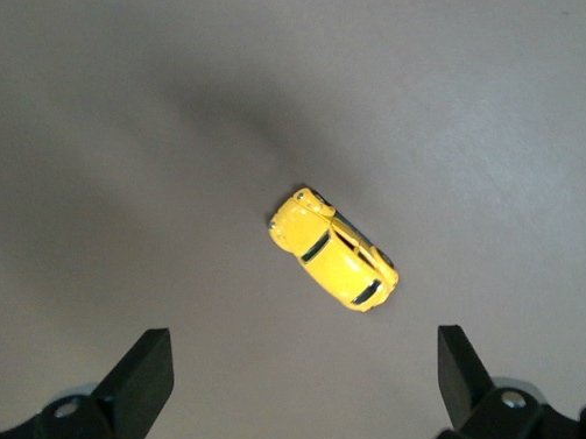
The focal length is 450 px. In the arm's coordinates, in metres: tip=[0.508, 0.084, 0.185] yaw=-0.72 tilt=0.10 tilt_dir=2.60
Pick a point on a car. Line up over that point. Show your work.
Car: pixel (333, 264)
Where the gripper would land: (342, 217)
Offset right in the picture ≈ -0.005 m
Offset up in the picture ≈ -0.027 m
Picture right, in the arm's axes = (cos(yaw), sin(yaw)) = (cos(-0.72), sin(-0.72)) = (0.752, -0.659)
Picture up, in the arm's axes = (-sin(yaw), cos(yaw)) = (0.659, 0.752)
Move = offset right × picture right + offset up × picture up = -0.005 × (0.752, -0.659) + (-0.027) × (0.659, 0.752) = (-0.022, -0.017) m
Goal = tip + move = (0.508, 0.084) + (-0.022, -0.017) = (0.486, 0.067) m
Length of the move = √((-0.022)² + (-0.017)²) = 0.028 m
Lined up to begin with (within 0.02 m)? 0.028 ≥ 0.02, so no
